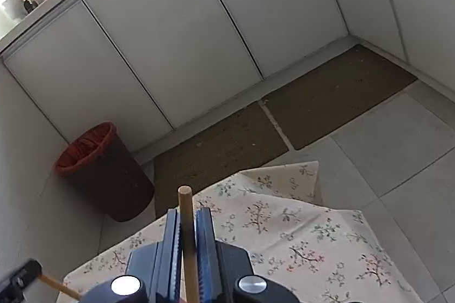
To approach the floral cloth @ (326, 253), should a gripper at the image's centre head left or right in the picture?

right

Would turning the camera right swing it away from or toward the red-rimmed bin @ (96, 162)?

away from

